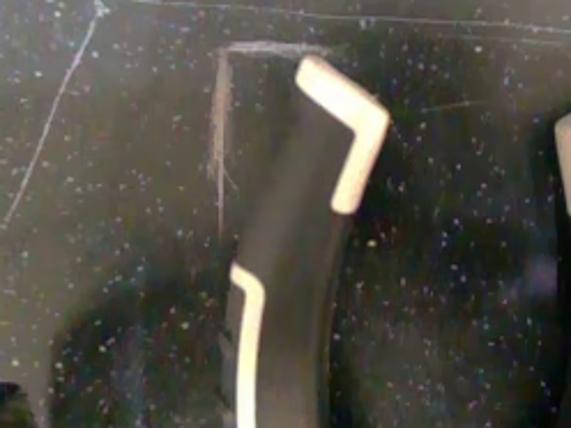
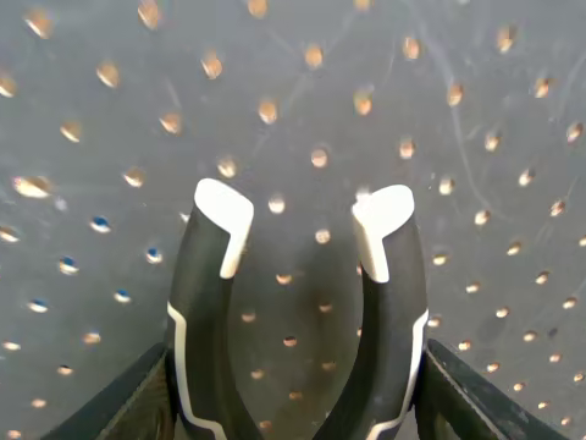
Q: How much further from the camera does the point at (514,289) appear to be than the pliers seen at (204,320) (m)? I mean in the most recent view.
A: The depth offset of the point at (514,289) relative to the pliers seen at (204,320) is 0.060 metres.
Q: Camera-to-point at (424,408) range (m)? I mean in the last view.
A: The distance from the camera to the point at (424,408) is 0.086 metres.
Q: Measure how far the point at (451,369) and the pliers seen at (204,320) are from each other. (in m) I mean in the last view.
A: A string stretched from the point at (451,369) to the pliers seen at (204,320) would measure 0.051 metres.
